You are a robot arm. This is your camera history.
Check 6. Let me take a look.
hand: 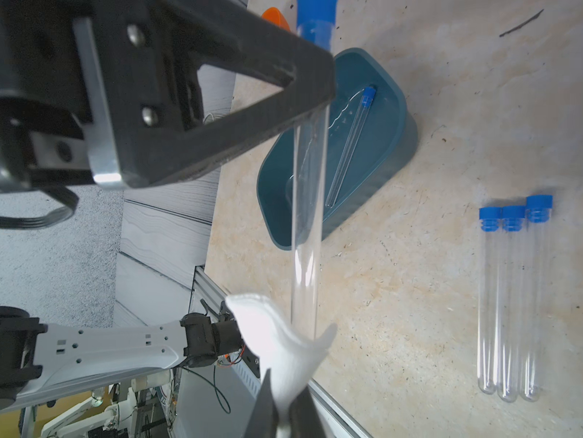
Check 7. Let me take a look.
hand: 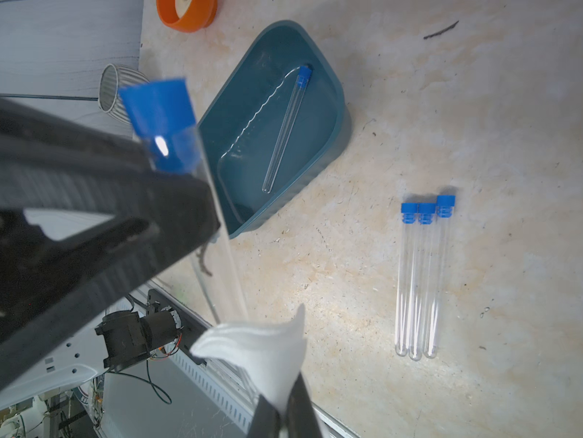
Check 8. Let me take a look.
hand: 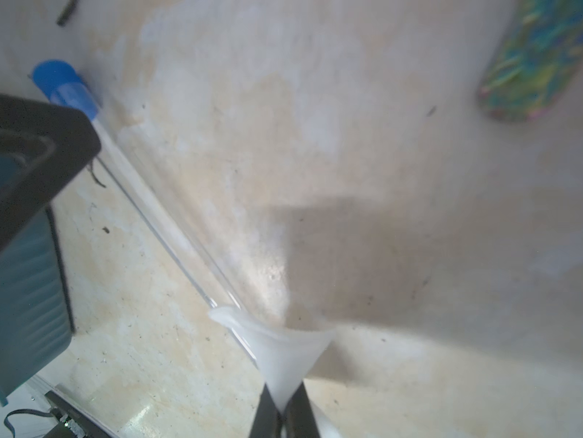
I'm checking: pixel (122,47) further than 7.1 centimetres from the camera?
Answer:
yes
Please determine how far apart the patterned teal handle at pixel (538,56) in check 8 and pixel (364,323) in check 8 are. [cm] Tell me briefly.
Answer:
About 8.5 centimetres apart.
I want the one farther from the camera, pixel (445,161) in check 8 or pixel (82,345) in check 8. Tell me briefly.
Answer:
Probably pixel (82,345) in check 8.
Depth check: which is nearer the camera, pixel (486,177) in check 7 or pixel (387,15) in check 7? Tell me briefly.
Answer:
That would be pixel (486,177) in check 7.
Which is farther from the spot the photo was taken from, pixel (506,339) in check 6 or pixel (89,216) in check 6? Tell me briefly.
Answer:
It's pixel (89,216) in check 6.
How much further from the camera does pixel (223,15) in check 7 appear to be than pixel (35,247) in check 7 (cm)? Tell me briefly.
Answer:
Pixel (223,15) in check 7 is farther by 34.1 centimetres.
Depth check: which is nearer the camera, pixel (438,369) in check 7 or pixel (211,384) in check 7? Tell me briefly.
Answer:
Pixel (438,369) in check 7 is closest.
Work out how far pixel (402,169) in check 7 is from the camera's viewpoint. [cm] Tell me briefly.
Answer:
It's 27.7 centimetres away.
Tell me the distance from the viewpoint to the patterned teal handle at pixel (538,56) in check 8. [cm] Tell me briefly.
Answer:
The camera is 5.5 centimetres from the patterned teal handle at pixel (538,56) in check 8.
